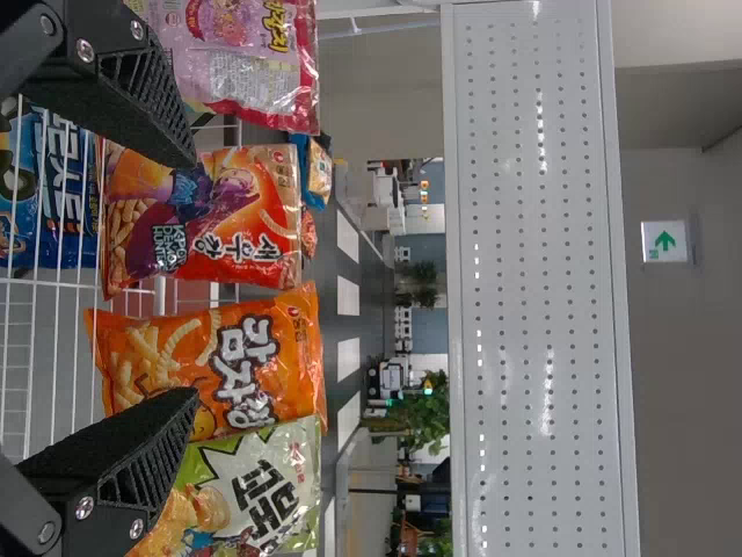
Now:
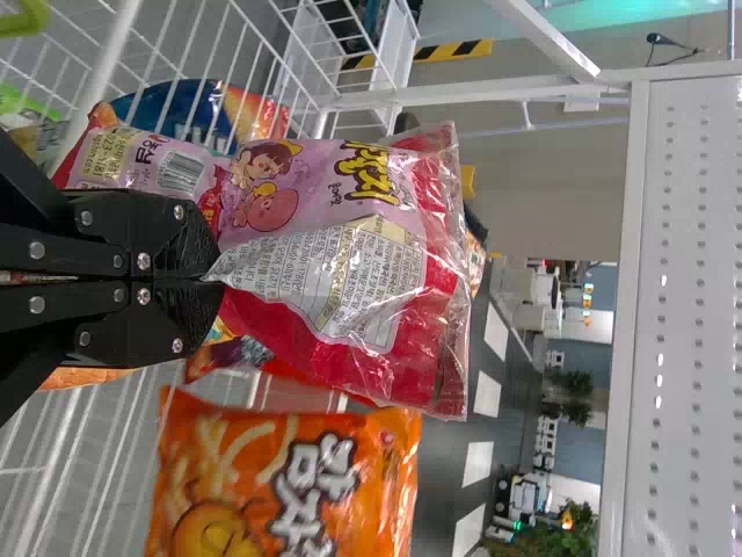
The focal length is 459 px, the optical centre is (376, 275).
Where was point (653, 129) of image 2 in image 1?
[458, 45]
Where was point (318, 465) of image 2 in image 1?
[244, 342]
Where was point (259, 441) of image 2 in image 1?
[190, 335]
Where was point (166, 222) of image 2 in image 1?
moved
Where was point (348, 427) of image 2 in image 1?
[262, 309]
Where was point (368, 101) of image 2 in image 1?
hidden
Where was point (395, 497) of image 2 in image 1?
[308, 352]
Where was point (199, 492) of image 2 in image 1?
[149, 384]
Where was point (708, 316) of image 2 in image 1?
[502, 183]
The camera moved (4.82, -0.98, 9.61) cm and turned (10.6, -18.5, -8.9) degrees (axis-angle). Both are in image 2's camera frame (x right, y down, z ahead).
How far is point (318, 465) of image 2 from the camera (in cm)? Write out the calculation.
In image 1: (244, 342)
Lens distortion: small
Corrected for the turn = (244, 342) rotated by (-10.6, 18.5, 8.9) degrees = (378, 418)
Parallax in x = 378 - 318 = 60 px
Pixels from centre = 378 - 376 = 2 px
Depth = (focal length * move right - pixels from centre * move ahead) / parallax = (459 * 4.82 - 2 * 9.61) / 60 = (2212.38 - 19.22) / 60 = 2193.16 / 60 = 36.6 cm
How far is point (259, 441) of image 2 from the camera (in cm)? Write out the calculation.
In image 1: (190, 335)
Lens distortion: small
Corrected for the turn = (190, 335) rotated by (-10.6, 18.5, 8.9) degrees = (331, 399)
Parallax in x = 331 - 259 = 72 px
Pixels from centre = 331 - 376 = -45 px
Depth = (focal length * move right - pixels from centre * move ahead) / parallax = (459 * 4.82 - (-45) * 9.61) / 72 = (2212.38 - (-432.45)) / 72 = 2644.83 / 72 = 36.7 cm
